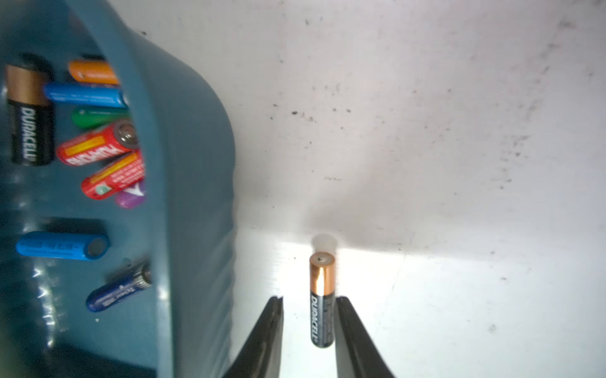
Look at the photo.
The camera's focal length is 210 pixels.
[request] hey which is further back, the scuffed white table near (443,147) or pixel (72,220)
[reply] pixel (72,220)
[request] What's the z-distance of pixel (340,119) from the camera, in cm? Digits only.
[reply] 10.1
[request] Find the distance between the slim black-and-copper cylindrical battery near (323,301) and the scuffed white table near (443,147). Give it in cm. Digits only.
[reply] 9.1
